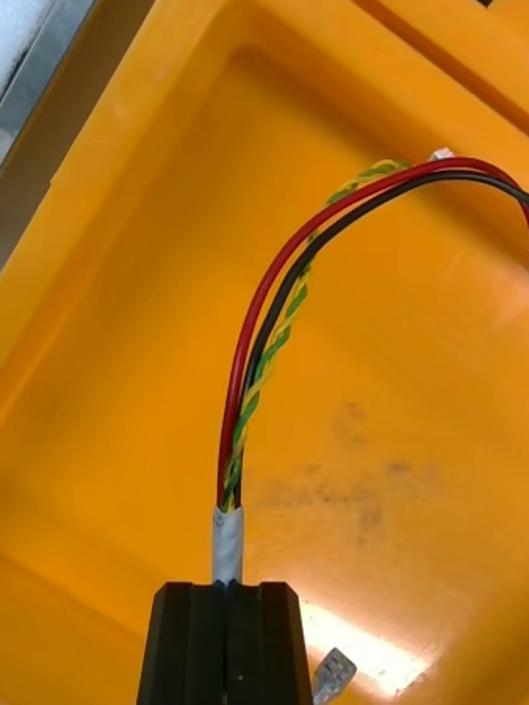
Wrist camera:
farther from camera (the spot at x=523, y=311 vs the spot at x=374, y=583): spot at x=374, y=583
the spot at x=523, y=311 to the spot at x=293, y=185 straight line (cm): 11.1
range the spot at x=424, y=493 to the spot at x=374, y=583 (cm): 5.5
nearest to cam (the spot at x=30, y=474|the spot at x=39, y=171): spot at x=39, y=171
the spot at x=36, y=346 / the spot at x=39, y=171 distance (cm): 7.5
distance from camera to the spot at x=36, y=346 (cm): 26.4
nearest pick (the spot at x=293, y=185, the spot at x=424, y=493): spot at x=293, y=185
